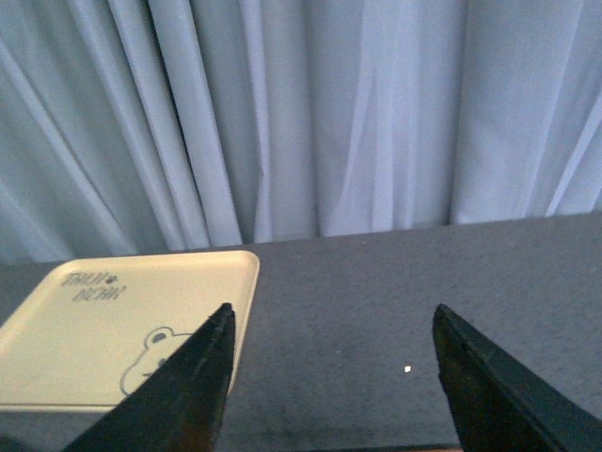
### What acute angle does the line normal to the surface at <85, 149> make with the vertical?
About 88 deg.

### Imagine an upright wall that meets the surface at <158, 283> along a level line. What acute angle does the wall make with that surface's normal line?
About 1 deg.

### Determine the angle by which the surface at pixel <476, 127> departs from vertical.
About 2 deg.

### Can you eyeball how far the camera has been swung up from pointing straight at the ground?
About 56 deg.

